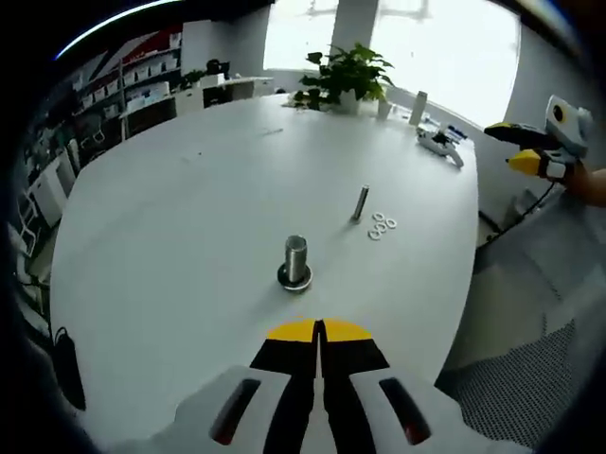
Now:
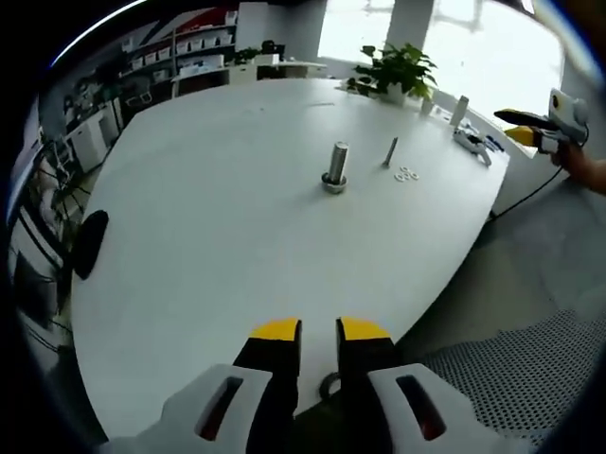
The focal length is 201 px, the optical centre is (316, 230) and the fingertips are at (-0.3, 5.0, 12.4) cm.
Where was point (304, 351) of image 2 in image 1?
out of view
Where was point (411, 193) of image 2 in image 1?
[390, 252]
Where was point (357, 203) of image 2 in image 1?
[328, 294]
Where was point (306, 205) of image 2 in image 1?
[266, 317]
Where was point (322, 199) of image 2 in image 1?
[284, 304]
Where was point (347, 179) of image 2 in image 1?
[310, 270]
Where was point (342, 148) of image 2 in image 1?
[299, 251]
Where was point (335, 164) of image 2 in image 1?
[292, 263]
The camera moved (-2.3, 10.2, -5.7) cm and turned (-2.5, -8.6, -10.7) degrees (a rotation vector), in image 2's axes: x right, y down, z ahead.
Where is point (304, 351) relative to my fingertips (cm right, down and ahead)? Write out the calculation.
In image 1: out of view, so can't triangulate
Depth by eye ≈ 14.3 cm
Right of the camera ≈ -1.0 cm
Down from the camera ≈ 10.0 cm
Offset = (right, down, depth) - fingertips = (-1.0, 10.0, 14.3) - (-0.3, 5.0, 12.4) = (-0.7, 5.0, 1.9) cm
Is that point where the fingertips would close? no
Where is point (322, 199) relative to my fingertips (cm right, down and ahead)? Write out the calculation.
In image 1: (284, 304)
Lens distortion: small
Corrected for the turn = (284, 304) rotated by (2.5, 8.6, 10.7) degrees = (303, 289)
Disparity in y = 289 - 199 = 90 px
Pixels from centre = 289 - 230 = 59 px
Depth = (focal length · move down - pixels from centre · move ahead) / disparity = (201 · 10.2 - 59 · (-5.7)) / 90 = (2050.2 - (-336.3)) / 90 = 2386.5 / 90 = 26.5 cm
Right of the camera = (x - centre x) · depth / focal length = (322 - 316) · 26.5 / 201 = 0.8 cm
Down from the camera = (y - centre y) · depth / focal length = (199 - 230) · 26.5 / 201 = -4.1 cm
Offset = (right, down, depth) - fingertips = (0.8, -4.1, 26.5) - (-0.3, 5.0, 12.4) = (1.1, -9.1, 14.1) cm
Is that point where the fingertips would close? no
